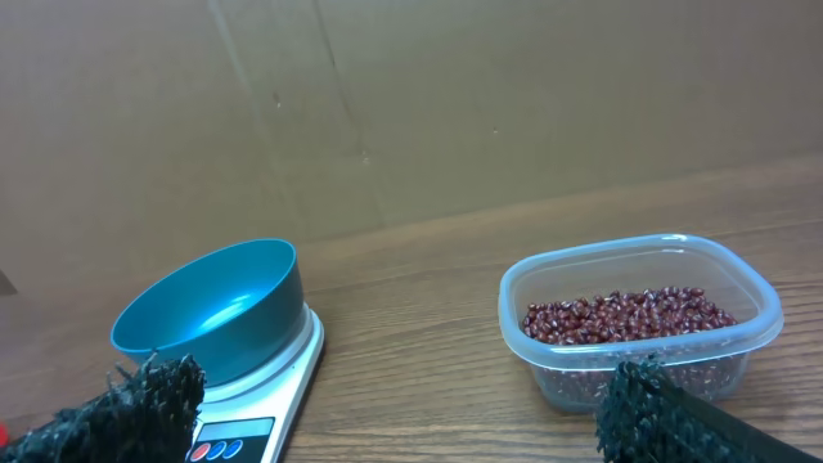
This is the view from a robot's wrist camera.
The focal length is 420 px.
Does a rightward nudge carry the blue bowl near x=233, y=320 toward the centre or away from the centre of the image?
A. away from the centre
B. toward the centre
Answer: B
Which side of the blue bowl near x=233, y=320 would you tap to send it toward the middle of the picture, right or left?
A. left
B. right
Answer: A
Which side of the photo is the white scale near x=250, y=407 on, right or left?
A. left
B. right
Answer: A
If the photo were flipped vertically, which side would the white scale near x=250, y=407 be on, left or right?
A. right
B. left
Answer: B
